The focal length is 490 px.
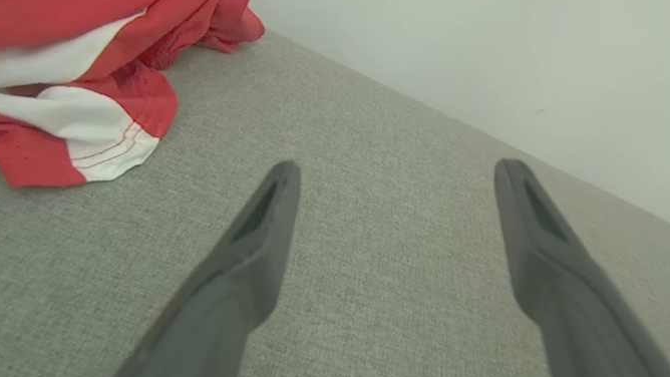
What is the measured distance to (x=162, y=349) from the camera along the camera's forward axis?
0.068 meters

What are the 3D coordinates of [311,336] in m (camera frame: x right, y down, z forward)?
(-0.009, 0.067, 0.225)

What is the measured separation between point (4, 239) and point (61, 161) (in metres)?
0.042

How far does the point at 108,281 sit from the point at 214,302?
15.6cm

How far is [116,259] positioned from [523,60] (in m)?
0.533

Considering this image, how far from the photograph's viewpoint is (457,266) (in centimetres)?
29.1

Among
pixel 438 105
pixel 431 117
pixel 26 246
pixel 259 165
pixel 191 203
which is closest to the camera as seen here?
pixel 26 246

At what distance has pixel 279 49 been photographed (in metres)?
0.430

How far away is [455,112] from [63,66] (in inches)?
19.61

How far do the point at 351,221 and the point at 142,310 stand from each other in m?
0.120

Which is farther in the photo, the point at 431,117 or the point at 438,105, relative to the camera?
the point at 438,105

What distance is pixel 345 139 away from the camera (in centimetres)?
34.6

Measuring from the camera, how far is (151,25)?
0.270 metres

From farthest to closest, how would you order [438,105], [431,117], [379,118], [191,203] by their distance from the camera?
1. [438,105]
2. [431,117]
3. [379,118]
4. [191,203]

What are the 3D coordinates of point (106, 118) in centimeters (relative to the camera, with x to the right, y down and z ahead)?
(-11.0, -3.4, 24.9)

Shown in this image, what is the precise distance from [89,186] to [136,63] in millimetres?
97

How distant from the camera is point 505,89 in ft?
2.010

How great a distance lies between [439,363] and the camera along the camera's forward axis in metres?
0.238

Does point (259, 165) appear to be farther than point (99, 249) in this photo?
Yes

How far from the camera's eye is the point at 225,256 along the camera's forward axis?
8.4cm

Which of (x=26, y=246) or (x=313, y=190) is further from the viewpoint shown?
(x=313, y=190)

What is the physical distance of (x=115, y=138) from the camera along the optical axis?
0.250 metres

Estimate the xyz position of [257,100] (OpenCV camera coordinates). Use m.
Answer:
(-0.052, -0.061, 0.340)
